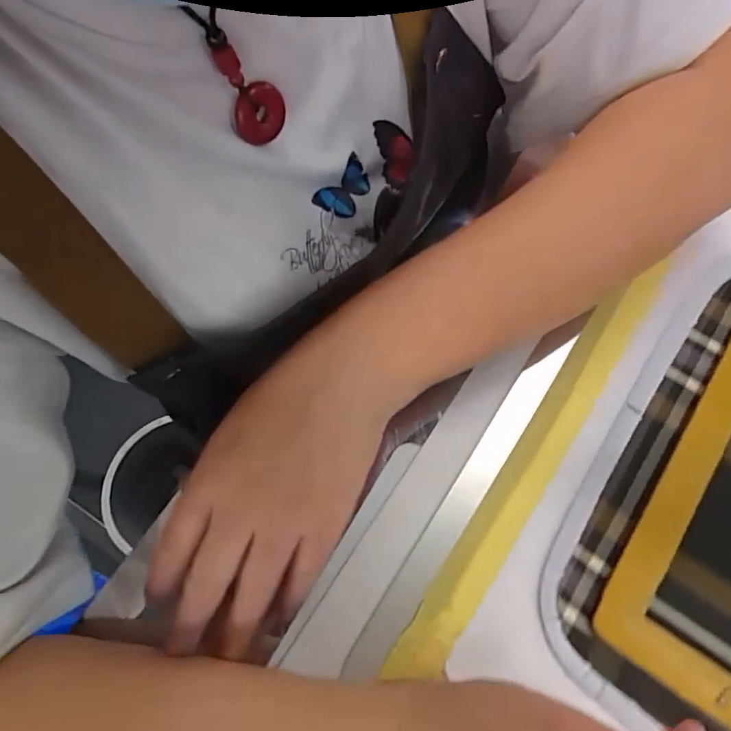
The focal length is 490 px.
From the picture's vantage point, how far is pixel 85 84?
162 millimetres

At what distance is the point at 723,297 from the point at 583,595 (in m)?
0.19

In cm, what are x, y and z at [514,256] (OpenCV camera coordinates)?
(6.7, -4.9, 21.9)

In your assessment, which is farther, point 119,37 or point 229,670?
point 229,670

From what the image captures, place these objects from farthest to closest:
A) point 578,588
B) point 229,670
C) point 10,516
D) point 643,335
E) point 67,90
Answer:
1. point 643,335
2. point 578,588
3. point 229,670
4. point 10,516
5. point 67,90

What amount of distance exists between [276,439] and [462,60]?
0.20 metres

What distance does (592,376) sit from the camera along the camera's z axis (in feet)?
0.90

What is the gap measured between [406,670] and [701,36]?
0.31 m

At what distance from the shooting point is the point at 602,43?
216mm

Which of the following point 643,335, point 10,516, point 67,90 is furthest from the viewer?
point 643,335

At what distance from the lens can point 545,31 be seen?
223 millimetres

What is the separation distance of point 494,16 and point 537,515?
25.2cm

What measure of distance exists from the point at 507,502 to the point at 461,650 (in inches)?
2.92

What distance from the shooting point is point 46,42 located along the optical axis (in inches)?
6.01

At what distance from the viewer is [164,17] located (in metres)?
0.17

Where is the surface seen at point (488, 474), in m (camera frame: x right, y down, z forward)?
(0.065, 0.058, 0.258)

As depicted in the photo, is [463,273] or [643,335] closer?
[463,273]

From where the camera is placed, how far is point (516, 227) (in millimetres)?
217

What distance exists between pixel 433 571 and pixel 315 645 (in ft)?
0.23

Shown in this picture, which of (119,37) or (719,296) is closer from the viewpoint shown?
(119,37)

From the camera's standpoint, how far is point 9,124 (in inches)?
6.02

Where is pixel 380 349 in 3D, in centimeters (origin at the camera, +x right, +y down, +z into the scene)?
(0.7, -0.7, 22.0)

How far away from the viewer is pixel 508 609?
239 millimetres
